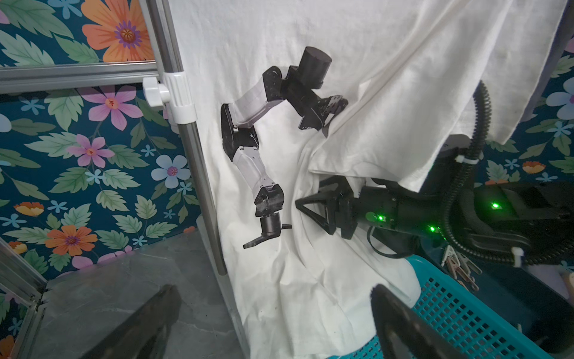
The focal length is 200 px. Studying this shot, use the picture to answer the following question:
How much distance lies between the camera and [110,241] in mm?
507

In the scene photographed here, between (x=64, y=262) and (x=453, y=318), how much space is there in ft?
2.781

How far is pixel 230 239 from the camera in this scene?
36.0cm

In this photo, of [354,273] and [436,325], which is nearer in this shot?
[354,273]

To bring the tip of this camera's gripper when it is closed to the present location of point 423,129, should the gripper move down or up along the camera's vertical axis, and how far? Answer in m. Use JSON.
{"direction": "up", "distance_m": 0.105}

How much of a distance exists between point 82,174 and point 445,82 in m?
0.629

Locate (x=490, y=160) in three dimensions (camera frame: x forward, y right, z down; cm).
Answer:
(62.4, 66.8, -6.1)

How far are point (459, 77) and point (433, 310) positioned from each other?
417 millimetres

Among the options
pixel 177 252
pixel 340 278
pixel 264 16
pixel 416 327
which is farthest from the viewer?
pixel 177 252

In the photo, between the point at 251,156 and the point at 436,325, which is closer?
the point at 251,156

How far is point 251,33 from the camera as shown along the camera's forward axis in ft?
1.000

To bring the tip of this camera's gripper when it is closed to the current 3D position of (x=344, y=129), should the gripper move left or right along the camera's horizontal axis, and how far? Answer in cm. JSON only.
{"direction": "right", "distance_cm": 9.7}

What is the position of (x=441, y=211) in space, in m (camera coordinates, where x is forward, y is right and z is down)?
(0.229, 0.188, 0.034)

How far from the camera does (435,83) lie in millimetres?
224

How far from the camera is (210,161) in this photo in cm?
33.2

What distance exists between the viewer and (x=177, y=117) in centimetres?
23.5

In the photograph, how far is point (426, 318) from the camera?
411mm

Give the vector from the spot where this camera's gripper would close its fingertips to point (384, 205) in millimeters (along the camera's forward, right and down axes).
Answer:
(185, 150, -17)

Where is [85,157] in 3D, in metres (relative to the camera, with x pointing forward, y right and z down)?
(0.405, -0.390, -0.045)

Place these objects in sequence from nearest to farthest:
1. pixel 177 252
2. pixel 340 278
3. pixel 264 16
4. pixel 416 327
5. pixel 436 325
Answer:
pixel 416 327 < pixel 264 16 < pixel 340 278 < pixel 436 325 < pixel 177 252

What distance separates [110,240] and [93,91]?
0.336 metres

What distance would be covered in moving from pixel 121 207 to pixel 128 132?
0.180 metres

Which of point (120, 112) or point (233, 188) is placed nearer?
point (233, 188)

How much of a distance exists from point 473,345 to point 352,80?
472mm

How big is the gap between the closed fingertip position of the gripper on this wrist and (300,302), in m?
0.255

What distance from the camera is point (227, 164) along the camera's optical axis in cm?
34.5

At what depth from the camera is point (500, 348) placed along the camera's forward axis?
1.027 ft
